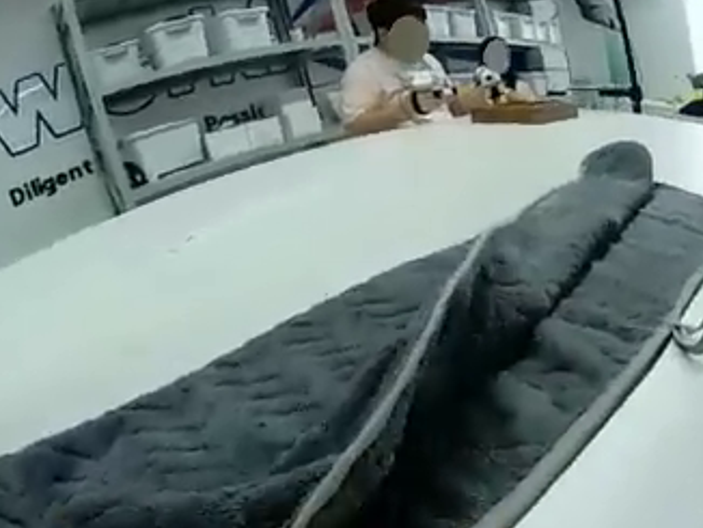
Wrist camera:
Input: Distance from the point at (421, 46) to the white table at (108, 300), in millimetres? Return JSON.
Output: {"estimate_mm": 1618}
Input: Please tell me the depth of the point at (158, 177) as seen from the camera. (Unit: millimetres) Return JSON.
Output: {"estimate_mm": 2287}
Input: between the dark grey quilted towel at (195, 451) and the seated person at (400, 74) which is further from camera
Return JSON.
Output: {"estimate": "seated person"}
